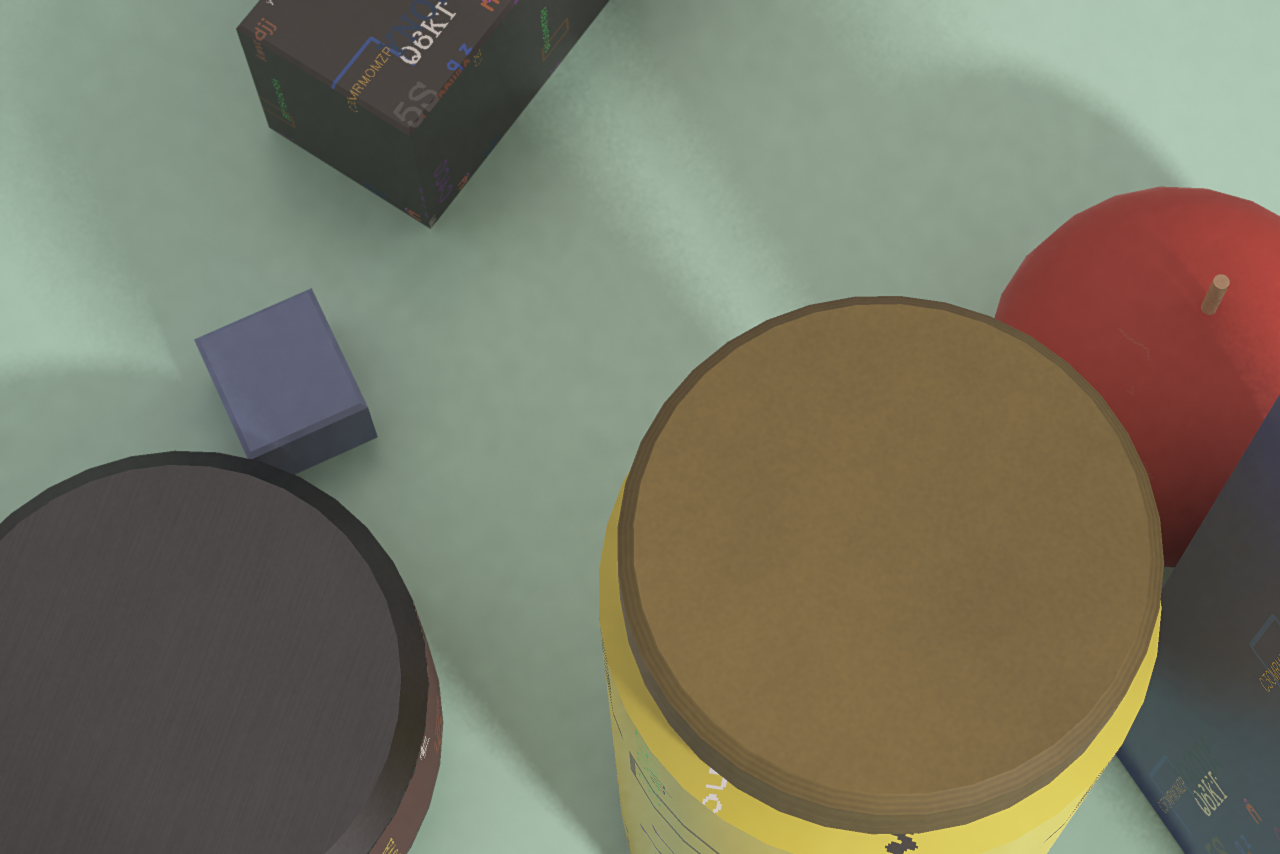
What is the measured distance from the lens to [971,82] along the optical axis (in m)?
0.483

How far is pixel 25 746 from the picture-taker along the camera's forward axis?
1.326ft

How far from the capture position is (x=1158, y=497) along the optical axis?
405 millimetres

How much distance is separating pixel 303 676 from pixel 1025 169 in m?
0.170

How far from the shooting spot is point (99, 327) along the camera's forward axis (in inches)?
18.43

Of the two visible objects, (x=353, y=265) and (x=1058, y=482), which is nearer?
(x=1058, y=482)

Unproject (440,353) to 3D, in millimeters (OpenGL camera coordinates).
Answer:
(-37, 14, -465)

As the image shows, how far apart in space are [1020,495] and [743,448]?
0.111 feet

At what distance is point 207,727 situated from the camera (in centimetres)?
40.5

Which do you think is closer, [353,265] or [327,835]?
[327,835]

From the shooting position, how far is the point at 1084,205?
47.3 centimetres

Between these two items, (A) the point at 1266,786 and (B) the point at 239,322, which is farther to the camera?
(B) the point at 239,322

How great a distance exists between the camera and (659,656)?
0.296 metres

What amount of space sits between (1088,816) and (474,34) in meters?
0.173

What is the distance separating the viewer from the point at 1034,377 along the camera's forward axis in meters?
0.308

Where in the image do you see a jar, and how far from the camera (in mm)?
(876, 591), 298 mm

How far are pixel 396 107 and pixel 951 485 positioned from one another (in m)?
0.170

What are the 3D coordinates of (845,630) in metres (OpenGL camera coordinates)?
(0.024, -0.024, -0.297)
